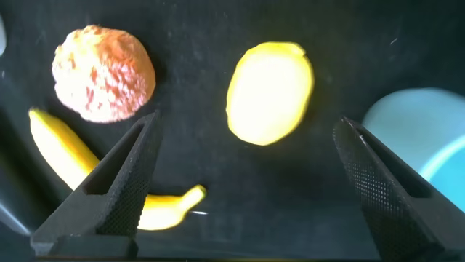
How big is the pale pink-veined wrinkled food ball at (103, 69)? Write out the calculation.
Physical size ≈ 7.1 cm
Edge pixels: (103, 28), (103, 122)
Size in the image = 122 - 28 = 94 px
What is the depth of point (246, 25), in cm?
18.8
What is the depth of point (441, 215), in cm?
7.0
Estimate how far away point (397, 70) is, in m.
0.20
